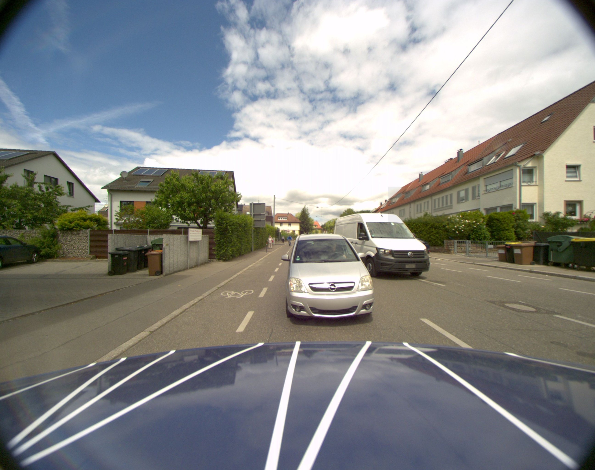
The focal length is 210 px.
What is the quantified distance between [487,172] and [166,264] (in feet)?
89.6

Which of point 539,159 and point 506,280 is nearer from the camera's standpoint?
point 506,280

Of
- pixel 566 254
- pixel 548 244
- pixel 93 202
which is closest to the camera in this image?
pixel 566 254

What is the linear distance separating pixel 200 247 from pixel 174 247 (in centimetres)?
219

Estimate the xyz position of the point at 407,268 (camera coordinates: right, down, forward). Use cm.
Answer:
(396, 114, 760)

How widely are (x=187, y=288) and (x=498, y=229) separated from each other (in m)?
21.1

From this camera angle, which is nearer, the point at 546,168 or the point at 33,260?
the point at 33,260

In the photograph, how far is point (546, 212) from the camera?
53.3 ft

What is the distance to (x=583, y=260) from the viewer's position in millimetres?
8306

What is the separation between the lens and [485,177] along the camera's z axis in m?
19.9

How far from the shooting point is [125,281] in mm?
7665

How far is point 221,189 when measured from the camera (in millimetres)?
12662

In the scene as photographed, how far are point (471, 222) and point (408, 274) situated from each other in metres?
11.3

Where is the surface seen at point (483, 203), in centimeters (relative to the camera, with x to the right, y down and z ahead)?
(1783, -324, 2014)

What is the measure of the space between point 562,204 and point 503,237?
5776mm

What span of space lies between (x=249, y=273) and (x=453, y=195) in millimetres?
28464

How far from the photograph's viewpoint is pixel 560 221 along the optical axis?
50.7ft

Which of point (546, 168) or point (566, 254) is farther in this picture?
point (546, 168)

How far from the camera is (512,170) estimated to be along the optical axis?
1735cm

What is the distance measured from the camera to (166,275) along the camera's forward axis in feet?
27.6

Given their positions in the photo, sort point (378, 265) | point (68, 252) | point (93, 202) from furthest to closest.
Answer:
point (93, 202) → point (68, 252) → point (378, 265)

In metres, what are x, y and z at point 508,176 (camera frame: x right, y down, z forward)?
(17.80, -5.17, 17.70)

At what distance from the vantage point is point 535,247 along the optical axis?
10301 mm
